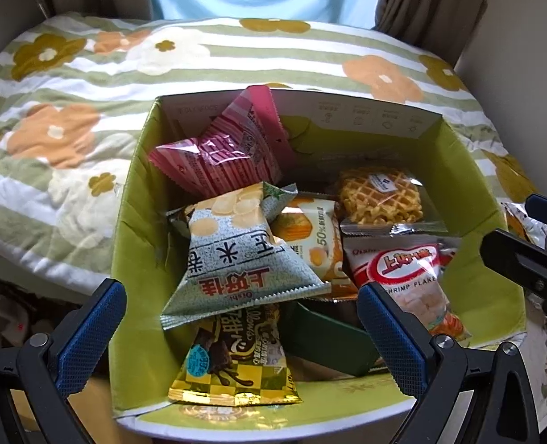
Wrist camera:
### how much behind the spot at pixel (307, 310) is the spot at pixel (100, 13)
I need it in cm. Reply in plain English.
61.7 cm more distance.

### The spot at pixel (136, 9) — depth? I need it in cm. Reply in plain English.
Its depth is about 88.7 cm.

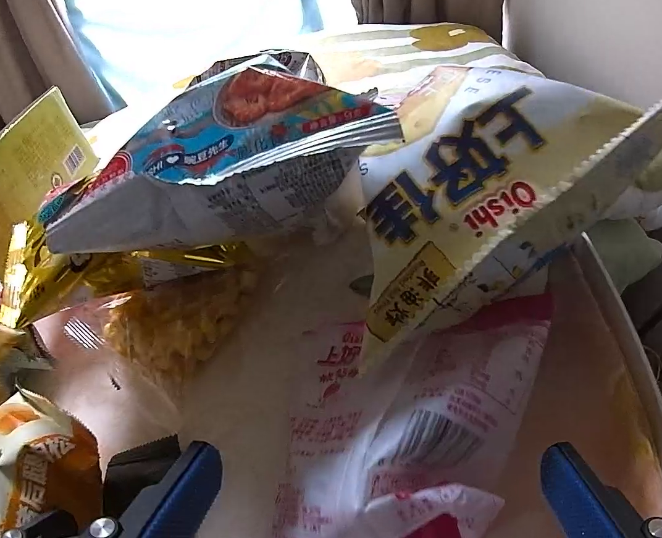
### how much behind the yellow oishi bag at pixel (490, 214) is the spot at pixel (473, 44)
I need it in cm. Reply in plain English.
72.6 cm more distance.

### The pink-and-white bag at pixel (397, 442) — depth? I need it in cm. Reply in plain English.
Its depth is about 8.4 cm.

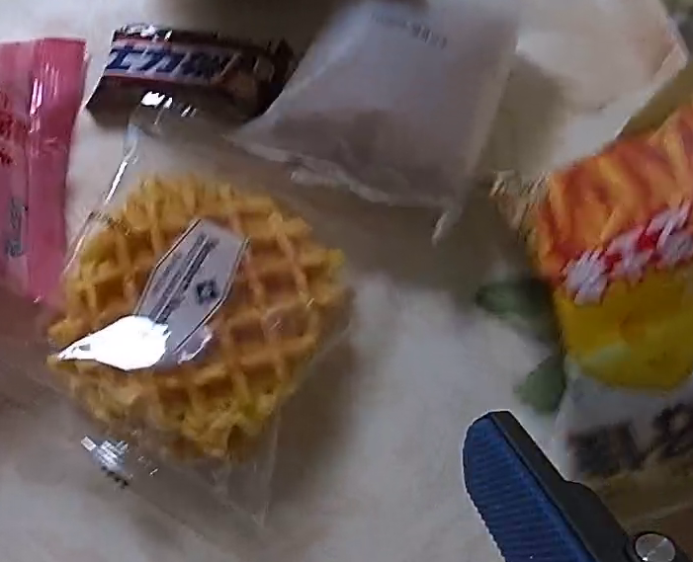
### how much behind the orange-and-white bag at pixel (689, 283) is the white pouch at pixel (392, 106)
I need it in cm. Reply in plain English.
6.5 cm more distance.

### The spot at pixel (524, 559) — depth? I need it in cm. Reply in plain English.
Its depth is about 9.2 cm.

